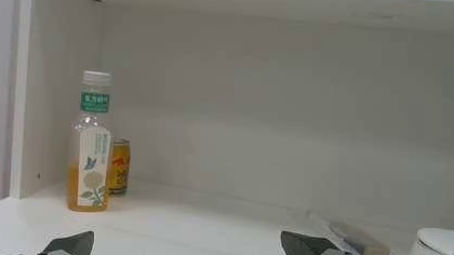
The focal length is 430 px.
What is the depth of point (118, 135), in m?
0.842
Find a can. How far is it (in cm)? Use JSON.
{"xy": [118, 175], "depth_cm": 70.2}
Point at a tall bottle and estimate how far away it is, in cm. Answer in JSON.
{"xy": [92, 137], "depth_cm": 60.3}
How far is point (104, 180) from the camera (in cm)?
62.3
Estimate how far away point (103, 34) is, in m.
0.818
